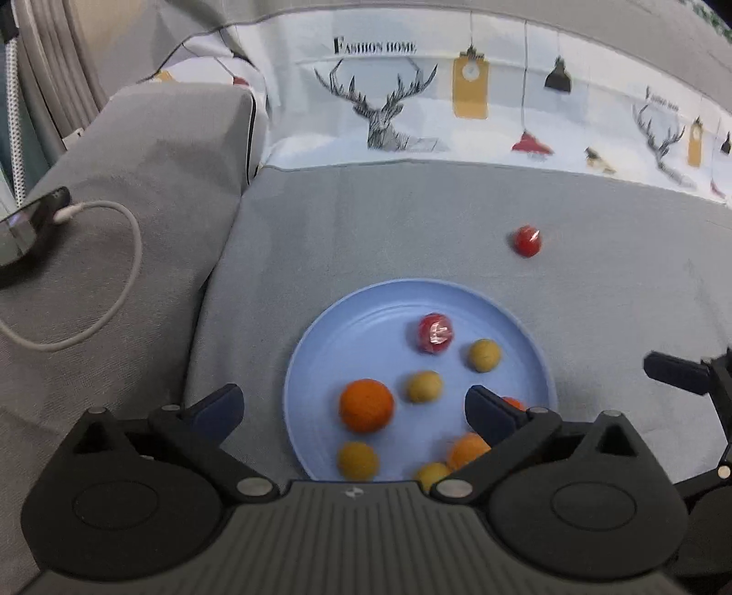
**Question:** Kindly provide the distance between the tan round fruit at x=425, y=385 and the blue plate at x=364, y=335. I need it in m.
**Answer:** around 0.066 meters

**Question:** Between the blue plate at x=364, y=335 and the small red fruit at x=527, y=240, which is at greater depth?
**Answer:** the small red fruit

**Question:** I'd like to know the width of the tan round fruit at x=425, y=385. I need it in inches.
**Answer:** around 1.0 inches

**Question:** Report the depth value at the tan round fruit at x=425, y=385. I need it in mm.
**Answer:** around 237 millimeters

